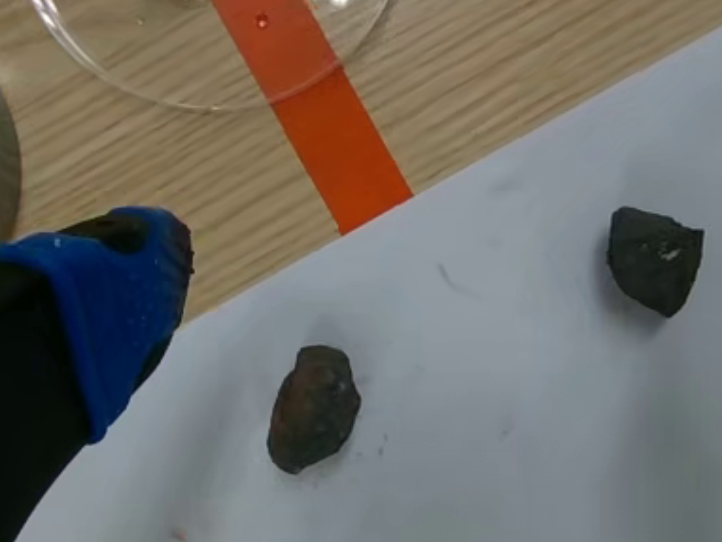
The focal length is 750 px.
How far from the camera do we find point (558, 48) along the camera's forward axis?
0.584ft

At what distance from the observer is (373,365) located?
0.607ft

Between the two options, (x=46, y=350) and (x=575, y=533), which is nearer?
(x=46, y=350)

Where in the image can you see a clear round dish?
(135,33)

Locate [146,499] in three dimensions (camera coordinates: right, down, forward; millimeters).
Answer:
(-53, 56, 189)

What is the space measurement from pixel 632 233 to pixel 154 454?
12.6cm

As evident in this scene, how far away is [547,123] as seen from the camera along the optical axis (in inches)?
7.04

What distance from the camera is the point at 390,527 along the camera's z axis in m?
0.19

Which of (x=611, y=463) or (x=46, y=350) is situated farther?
(x=611, y=463)

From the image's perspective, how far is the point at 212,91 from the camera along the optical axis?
0.18 meters

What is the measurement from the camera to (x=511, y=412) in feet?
0.61

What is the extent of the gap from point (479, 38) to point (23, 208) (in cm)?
11.8

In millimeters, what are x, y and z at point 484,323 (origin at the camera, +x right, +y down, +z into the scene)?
(31, 13, 184)

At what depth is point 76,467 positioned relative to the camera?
18.8 cm

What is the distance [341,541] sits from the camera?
18.9 centimetres

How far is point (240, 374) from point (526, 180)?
0.278 ft

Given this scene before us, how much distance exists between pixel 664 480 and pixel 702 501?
12 mm
